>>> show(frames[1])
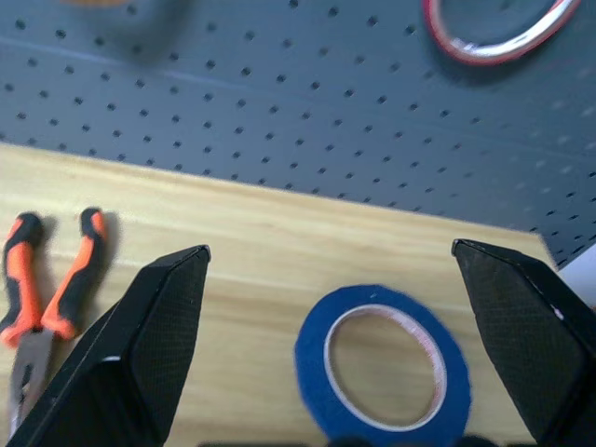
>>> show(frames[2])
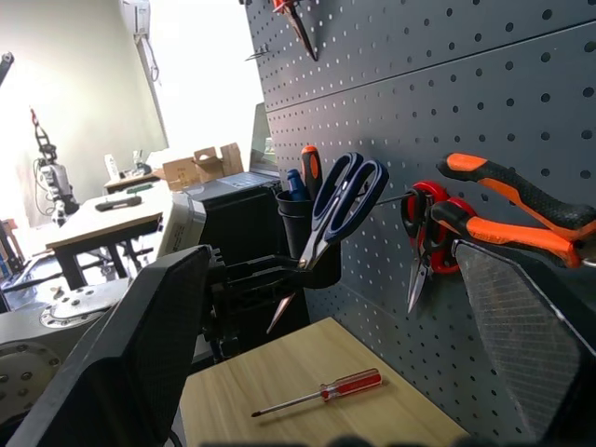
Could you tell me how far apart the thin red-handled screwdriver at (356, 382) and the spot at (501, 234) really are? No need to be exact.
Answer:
Approximately 333 millimeters
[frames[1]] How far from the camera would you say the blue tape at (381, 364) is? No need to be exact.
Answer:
Approximately 235 millimeters
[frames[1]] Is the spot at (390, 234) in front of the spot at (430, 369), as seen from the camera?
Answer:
No
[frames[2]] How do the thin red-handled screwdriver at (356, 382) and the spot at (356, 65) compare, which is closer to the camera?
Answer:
The spot at (356, 65)
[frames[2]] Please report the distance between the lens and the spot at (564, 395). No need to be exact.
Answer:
Approximately 63 millimeters
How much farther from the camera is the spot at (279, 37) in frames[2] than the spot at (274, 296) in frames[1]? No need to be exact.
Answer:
292 millimeters
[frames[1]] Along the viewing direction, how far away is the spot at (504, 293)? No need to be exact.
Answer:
Approximately 81 millimeters
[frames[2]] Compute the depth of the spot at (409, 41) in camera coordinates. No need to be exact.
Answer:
Approximately 313 millimeters
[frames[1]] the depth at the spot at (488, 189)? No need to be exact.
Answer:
Approximately 315 millimeters
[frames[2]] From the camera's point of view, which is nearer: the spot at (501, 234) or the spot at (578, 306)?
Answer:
The spot at (578, 306)
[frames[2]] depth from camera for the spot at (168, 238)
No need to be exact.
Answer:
Approximately 238 millimeters
